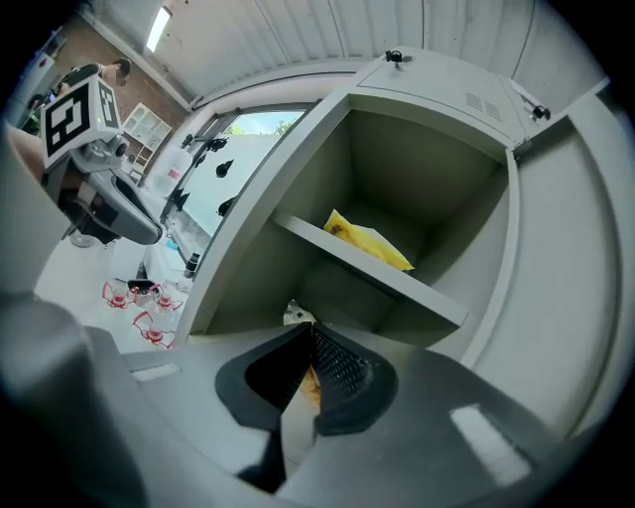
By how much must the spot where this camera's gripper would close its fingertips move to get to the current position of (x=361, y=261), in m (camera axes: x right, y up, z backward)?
(0.059, 0.040, -0.057)

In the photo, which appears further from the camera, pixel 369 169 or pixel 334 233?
pixel 369 169

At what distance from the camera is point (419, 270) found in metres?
0.37

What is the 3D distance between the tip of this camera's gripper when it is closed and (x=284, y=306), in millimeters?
404

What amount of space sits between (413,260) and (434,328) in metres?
0.34

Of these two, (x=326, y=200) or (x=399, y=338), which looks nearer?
(x=399, y=338)

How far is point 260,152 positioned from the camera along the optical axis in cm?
131.8

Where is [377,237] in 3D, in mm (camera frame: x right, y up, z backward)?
(84, 17, -194)

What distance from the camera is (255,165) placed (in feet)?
4.20

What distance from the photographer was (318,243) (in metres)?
0.18

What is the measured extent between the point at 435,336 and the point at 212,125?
12.705 feet

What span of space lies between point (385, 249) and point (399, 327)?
0.21 meters

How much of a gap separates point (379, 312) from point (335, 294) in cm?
15.8

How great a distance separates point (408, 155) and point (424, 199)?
147 millimetres

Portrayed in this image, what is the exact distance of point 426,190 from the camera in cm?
28.1

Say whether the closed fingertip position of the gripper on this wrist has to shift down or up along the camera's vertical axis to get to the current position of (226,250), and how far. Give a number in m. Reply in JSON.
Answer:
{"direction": "up", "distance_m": 0.052}

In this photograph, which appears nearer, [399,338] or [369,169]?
[399,338]

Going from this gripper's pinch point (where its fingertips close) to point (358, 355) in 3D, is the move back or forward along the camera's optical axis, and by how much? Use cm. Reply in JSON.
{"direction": "back", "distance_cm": 4.7}

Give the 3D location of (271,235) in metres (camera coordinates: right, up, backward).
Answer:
(-0.077, 0.025, -0.257)

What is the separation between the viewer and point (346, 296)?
1.622 ft

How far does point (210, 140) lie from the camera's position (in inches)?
70.48

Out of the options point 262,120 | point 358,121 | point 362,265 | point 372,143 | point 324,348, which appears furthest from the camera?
point 262,120

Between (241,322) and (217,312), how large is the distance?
5.6cm

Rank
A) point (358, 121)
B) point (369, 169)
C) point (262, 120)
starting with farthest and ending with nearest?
point (262, 120), point (369, 169), point (358, 121)

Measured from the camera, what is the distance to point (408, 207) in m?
0.39

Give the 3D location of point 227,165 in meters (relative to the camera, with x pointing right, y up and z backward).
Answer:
(-0.993, 0.962, -1.430)

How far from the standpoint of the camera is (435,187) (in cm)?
25.5
